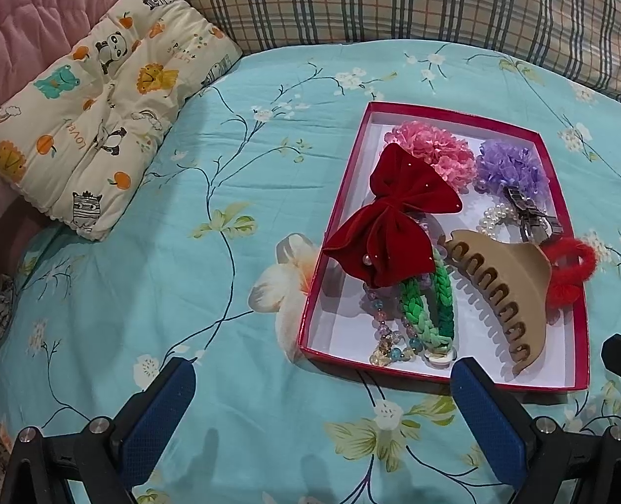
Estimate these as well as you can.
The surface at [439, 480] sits 135 mm from the camera.
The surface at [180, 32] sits 379 mm from the camera.
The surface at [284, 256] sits 254 mm from the camera.
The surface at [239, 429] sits 177 mm from the camera.
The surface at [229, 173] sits 333 mm from the camera.
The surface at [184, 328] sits 232 mm from the camera.
